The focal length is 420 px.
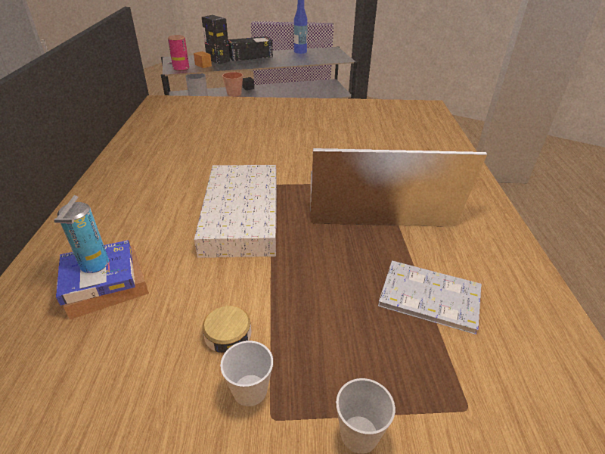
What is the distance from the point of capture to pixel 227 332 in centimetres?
72.7

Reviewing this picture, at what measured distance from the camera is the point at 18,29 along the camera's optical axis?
162.6 cm

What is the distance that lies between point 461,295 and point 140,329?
621 mm

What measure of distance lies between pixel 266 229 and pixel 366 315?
286 mm

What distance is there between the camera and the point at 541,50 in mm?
2029

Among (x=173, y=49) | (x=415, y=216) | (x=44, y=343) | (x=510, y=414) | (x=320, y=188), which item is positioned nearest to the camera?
(x=510, y=414)

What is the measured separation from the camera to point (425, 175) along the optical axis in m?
0.902

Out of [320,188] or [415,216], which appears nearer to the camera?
[320,188]

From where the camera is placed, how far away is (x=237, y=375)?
682 mm

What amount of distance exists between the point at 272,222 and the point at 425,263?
0.351m

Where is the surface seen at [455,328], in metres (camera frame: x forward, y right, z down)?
(0.784, 0.287, 0.189)

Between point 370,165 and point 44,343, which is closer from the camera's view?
point 44,343

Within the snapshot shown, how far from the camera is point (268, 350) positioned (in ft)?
2.134

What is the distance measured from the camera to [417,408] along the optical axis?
658mm

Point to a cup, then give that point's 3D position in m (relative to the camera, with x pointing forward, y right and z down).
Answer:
(247, 371), at (0.692, -0.091, 0.238)

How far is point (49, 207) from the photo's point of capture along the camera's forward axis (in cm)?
104.0

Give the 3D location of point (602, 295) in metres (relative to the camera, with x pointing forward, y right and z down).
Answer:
(1.790, 1.283, 0.293)

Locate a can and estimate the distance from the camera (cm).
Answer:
(85, 238), 74.8 cm

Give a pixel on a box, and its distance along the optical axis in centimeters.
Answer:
(238, 213), 96.9 centimeters

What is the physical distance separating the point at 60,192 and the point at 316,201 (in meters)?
0.671

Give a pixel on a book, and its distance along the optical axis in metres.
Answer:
(432, 296), 0.827 metres
